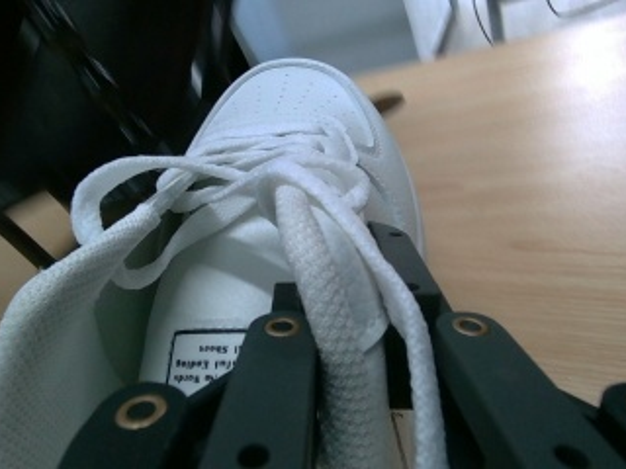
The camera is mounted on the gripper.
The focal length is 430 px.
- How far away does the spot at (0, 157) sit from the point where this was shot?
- 36.0 cm
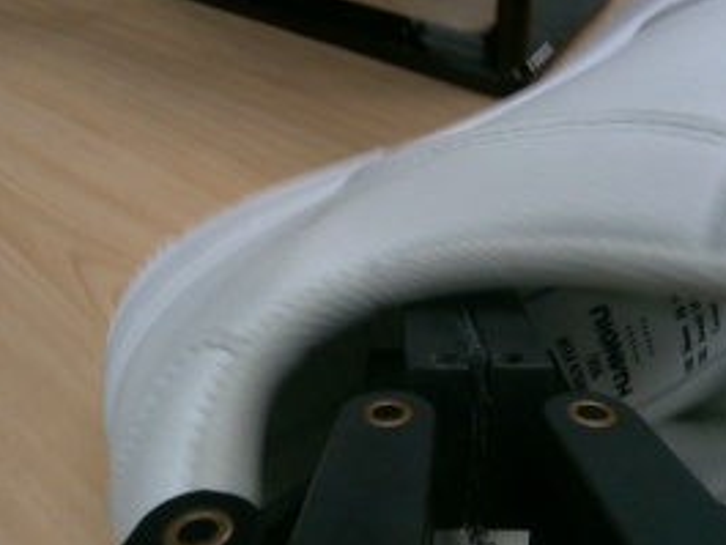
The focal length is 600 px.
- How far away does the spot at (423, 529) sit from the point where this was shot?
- 5.3 cm
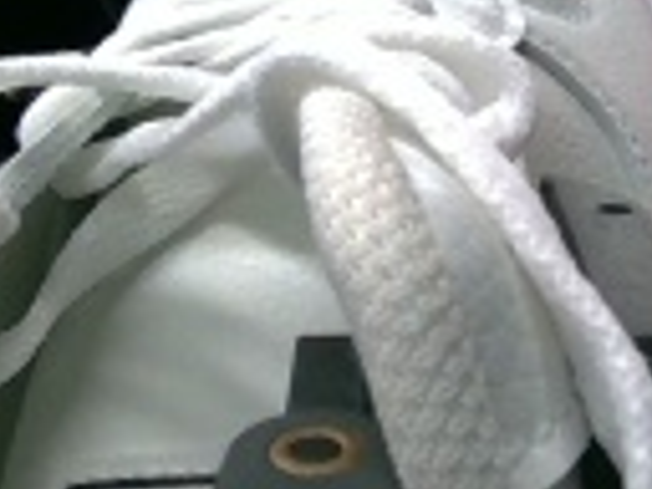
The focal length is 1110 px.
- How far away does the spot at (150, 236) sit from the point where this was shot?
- 14.8 cm
